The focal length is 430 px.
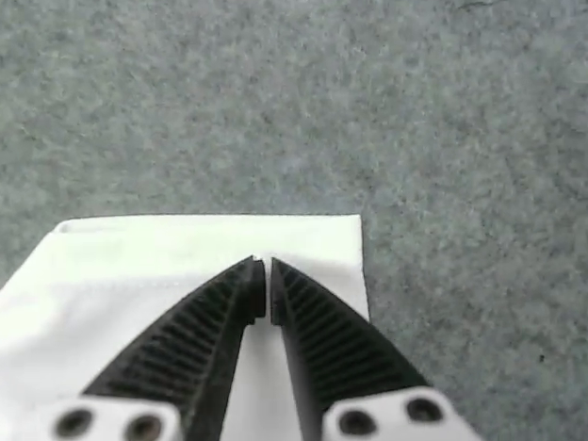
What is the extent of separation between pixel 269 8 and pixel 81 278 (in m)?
0.102

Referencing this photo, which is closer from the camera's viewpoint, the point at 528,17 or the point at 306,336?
the point at 306,336

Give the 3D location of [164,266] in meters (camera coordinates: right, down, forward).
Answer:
(-0.038, 0.013, 0.126)

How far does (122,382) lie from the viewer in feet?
0.274

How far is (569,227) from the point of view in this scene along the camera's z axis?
13.3 cm

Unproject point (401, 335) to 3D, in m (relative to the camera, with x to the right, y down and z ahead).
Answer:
(0.032, 0.034, 0.129)

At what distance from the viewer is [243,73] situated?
0.136 m

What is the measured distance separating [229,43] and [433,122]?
7.0cm

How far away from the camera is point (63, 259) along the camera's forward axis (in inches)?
4.99

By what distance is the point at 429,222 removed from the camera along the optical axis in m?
0.132

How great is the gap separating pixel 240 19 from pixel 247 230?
0.069 meters

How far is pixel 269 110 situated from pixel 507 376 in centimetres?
10.8

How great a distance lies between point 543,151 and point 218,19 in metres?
0.112

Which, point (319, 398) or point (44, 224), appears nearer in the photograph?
point (319, 398)

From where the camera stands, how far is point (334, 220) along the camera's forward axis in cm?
13.2

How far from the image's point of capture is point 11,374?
0.123 m

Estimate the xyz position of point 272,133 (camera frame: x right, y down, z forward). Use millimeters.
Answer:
(-7, -27, 134)

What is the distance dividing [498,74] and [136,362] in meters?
0.133

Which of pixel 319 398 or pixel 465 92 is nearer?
pixel 319 398

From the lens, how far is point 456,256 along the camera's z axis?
13.2cm

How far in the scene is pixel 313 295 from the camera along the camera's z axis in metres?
0.111
